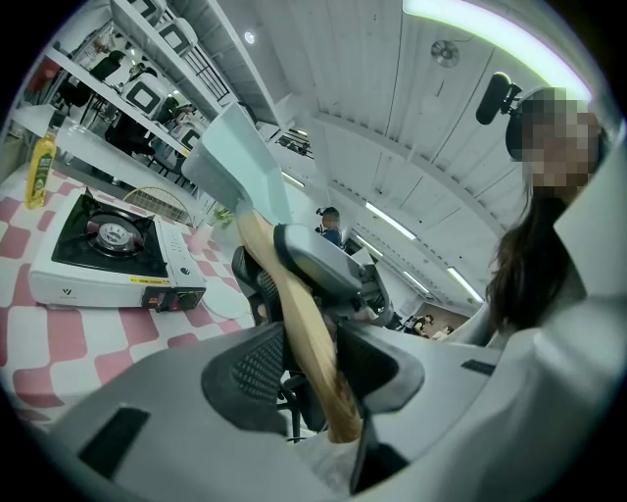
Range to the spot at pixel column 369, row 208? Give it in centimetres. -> 284.5 cm or so.
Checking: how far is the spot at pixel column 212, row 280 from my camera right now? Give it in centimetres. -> It's 42.8 cm away.
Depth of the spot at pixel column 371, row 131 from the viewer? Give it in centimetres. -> Roughly 166.5 cm from the viewpoint.
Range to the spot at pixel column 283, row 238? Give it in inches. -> About 3.1 in from the camera.
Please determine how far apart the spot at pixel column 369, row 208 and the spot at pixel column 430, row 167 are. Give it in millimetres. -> About 1452 mm.
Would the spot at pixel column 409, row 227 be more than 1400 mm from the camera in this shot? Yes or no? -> Yes.
